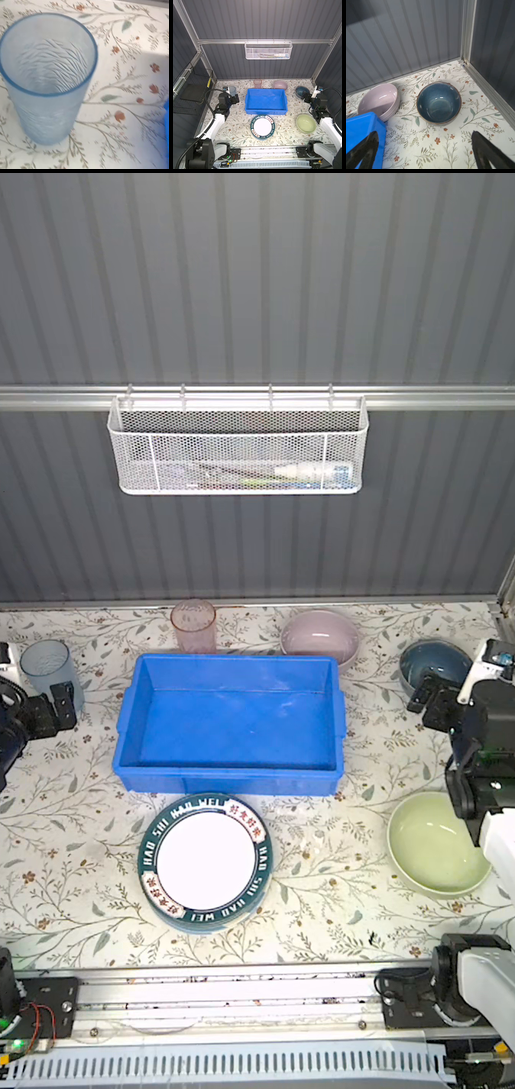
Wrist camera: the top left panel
Judging by eye, the point at column 149, row 32 is 40.6 centimeters from the camera.
Judging by eye, the point at column 112, row 133 is 30.5 centimeters from the camera.
Judging by eye, the point at column 87, row 50 is 20.3 centimeters from the camera.
Judging by eye, the point at column 51, row 0 is 41.4 centimeters from the camera.
Judging by eye, the point at column 89, row 52 is 19.9 centimeters from the camera.
Judging by eye, the point at column 100, row 116 is 31.5 centimeters from the camera.
The distance from the camera to the point at column 21, row 11 comes out to 39.0 centimeters.
The point at column 21, row 11 lies at a distance from the point at column 112, row 133 of about 25.1 centimeters.
